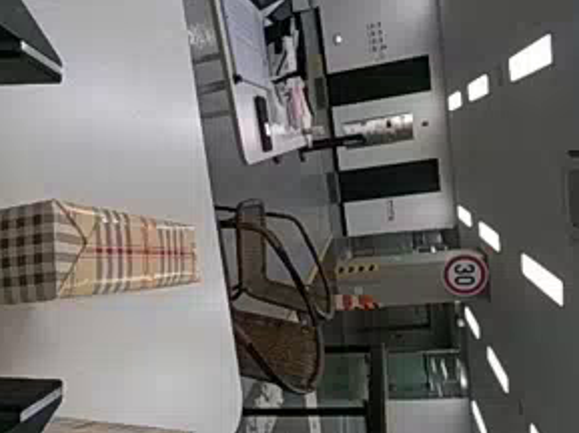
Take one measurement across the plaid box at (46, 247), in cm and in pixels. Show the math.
Real size ~ 3.1 cm
Endpoints: (41, 200), (53, 300)
Apparent size = sqrt((53 - 41)**2 + (300 - 200)**2) = 101 px
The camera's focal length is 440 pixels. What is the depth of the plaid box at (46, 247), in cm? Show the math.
Distance = focal length * real size / apparent size = 440 * 3.1 / 101 = 13.5 cm
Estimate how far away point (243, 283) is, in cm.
186.8
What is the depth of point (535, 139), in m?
4.616
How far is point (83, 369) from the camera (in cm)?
29.2
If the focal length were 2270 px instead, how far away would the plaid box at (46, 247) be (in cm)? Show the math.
Distance = focal length * real size / apparent size = 2270 * 3.1 / 101 = 69.7 cm
